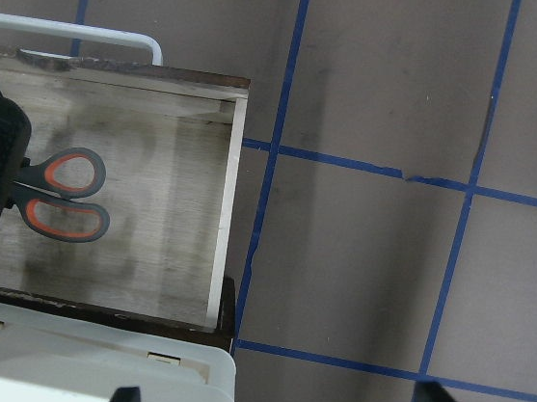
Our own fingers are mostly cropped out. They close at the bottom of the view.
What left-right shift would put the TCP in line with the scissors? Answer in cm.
19.1 cm left.
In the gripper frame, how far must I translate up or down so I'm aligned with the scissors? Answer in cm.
6.2 cm up.
